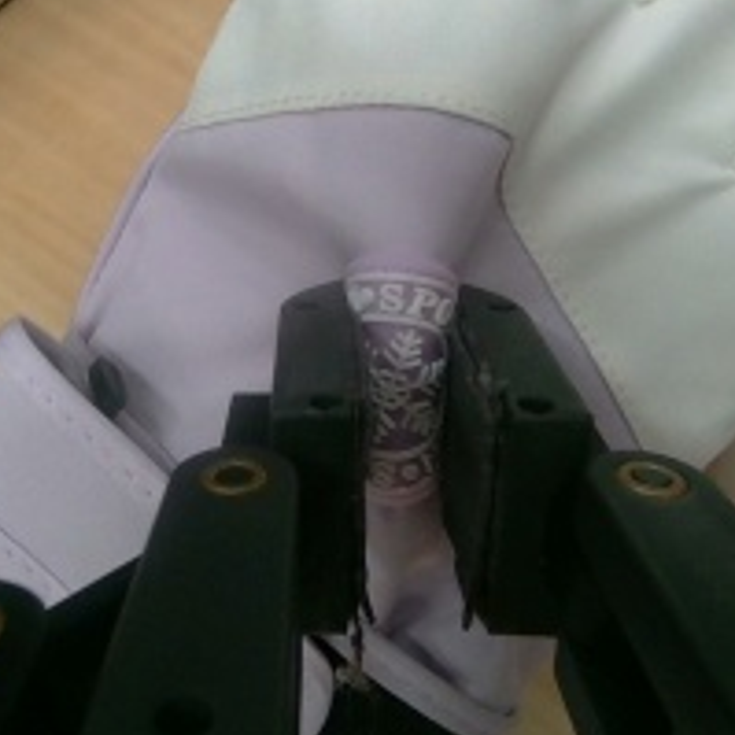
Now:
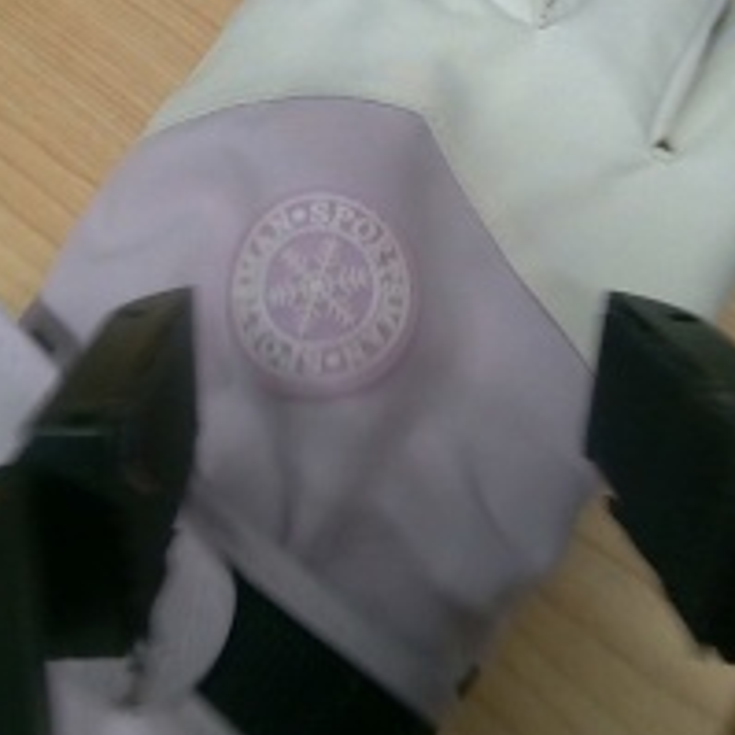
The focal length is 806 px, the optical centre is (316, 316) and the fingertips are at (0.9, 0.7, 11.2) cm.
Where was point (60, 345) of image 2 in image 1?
[133, 394]
